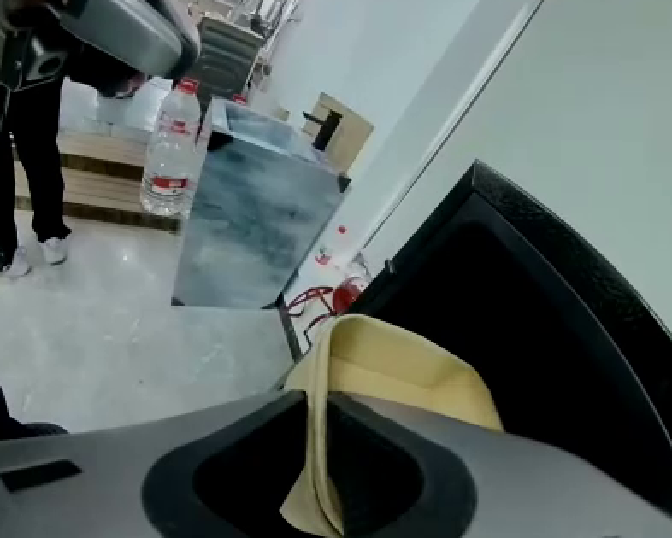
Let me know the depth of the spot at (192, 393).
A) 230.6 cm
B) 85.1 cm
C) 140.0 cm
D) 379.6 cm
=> B) 85.1 cm
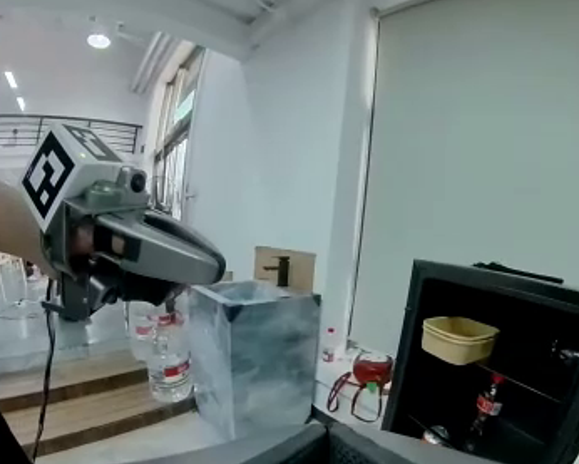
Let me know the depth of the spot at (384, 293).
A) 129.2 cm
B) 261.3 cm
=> A) 129.2 cm
